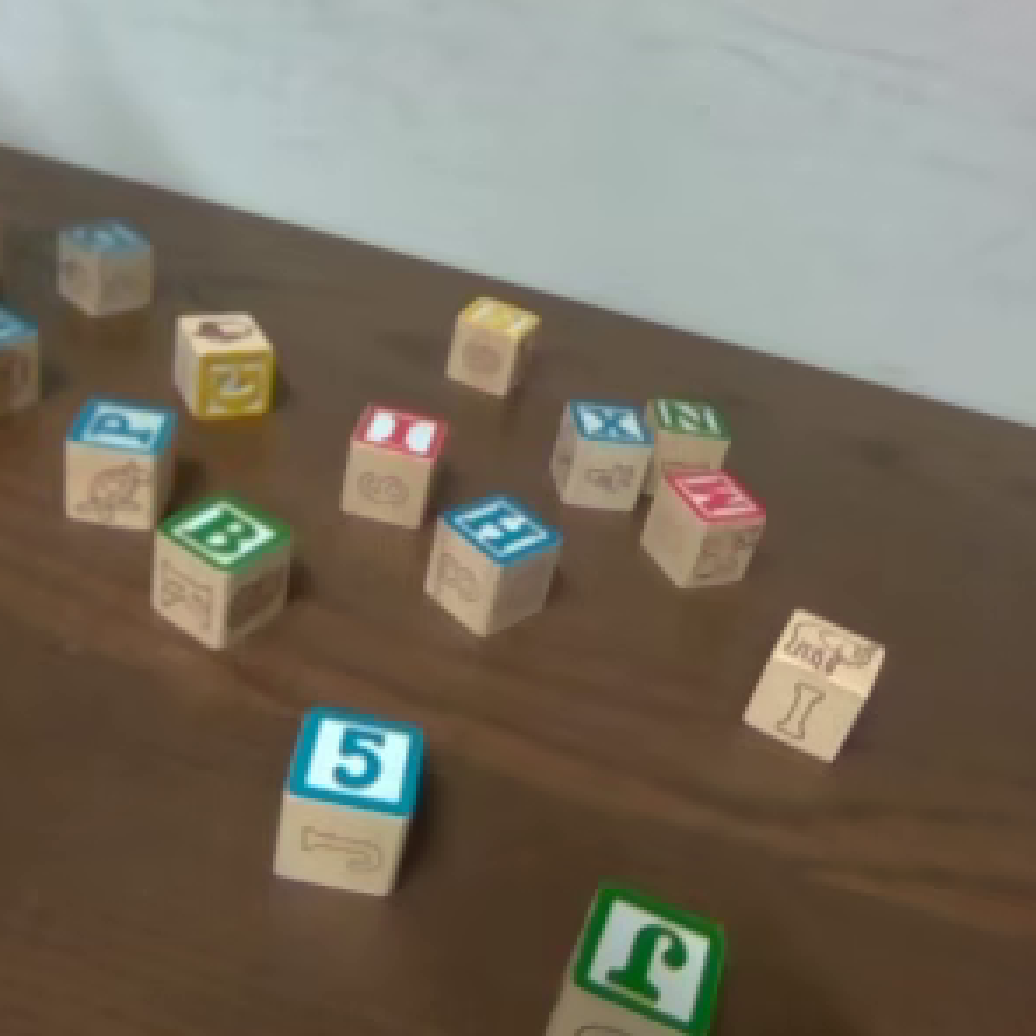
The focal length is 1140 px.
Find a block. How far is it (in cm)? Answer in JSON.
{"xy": [631, 1020], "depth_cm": 23.6}
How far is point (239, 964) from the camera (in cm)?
25.7
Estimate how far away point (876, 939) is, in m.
0.297
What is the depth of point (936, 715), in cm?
37.9
